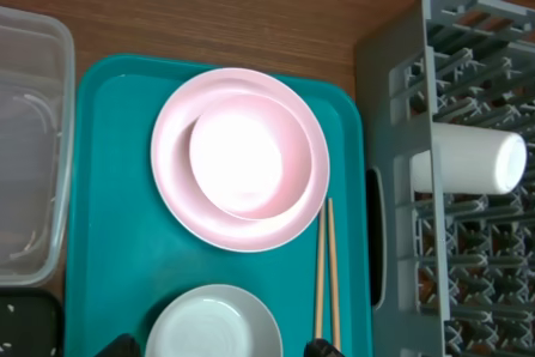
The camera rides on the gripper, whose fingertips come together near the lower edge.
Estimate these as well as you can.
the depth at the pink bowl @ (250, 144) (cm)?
40.0
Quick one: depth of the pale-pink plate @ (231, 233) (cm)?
37.9
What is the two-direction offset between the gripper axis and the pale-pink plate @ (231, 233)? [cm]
right 0.8, then down 10.9
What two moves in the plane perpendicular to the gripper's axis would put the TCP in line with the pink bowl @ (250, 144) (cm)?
right 2.8, then down 3.7
